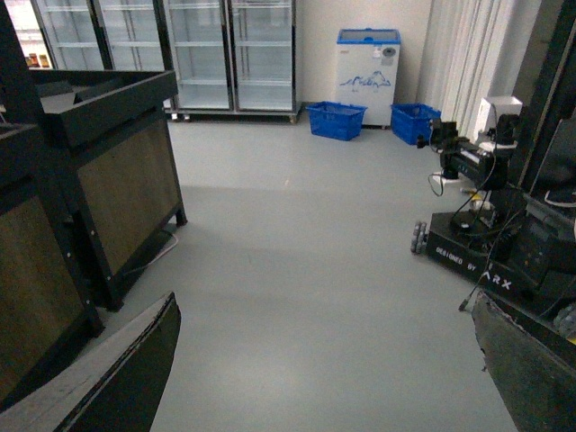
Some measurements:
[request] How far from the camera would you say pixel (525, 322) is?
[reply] 3.3 in
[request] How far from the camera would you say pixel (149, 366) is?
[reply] 3.3 in
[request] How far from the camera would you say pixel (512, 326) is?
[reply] 3.3 in
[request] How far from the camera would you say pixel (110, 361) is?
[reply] 2.8 in
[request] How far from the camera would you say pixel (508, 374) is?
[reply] 3.4 in
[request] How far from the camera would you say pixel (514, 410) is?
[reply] 3.3 in
